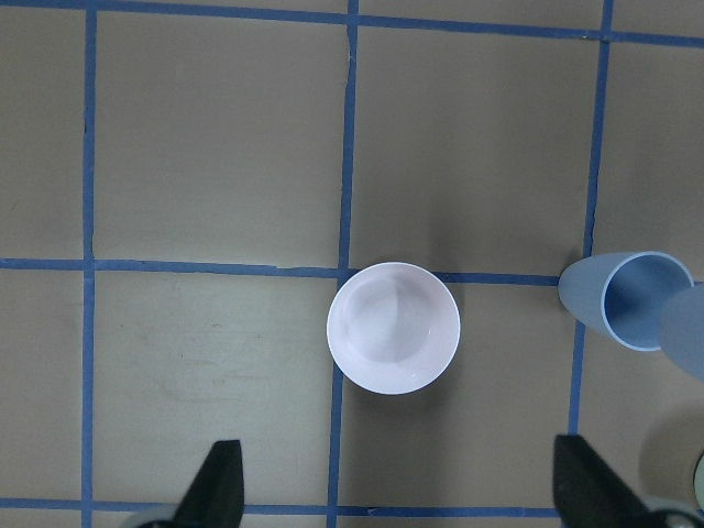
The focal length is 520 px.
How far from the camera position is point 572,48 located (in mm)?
466

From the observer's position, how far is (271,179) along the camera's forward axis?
0.474 meters

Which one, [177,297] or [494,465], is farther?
[494,465]

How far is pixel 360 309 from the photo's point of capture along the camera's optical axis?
0.488 meters

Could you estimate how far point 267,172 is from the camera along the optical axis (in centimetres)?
47.3

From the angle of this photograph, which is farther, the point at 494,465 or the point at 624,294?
the point at 494,465

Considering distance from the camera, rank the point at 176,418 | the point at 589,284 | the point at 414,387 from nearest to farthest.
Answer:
1. the point at 589,284
2. the point at 414,387
3. the point at 176,418

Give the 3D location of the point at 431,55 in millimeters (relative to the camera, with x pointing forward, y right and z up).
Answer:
(463, 63, 187)

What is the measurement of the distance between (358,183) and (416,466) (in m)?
0.288

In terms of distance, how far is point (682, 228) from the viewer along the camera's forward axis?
0.498 meters

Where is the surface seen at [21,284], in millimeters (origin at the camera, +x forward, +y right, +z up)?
(477, -316, -20)

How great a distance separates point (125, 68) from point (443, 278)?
0.345m

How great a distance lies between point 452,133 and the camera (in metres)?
0.474

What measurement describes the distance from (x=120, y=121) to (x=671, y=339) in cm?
50.6

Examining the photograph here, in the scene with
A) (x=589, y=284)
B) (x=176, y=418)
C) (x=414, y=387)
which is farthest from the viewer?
(x=176, y=418)

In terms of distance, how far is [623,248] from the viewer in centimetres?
49.8

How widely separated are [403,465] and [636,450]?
0.241 m

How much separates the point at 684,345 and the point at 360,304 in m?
0.271

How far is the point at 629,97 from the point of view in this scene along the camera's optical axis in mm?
475

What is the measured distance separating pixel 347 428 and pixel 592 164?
34.6 cm

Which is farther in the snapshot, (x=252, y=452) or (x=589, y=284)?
(x=252, y=452)

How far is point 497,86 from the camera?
0.469 m

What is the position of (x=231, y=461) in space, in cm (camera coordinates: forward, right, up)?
(12.6, -3.2, -4.9)
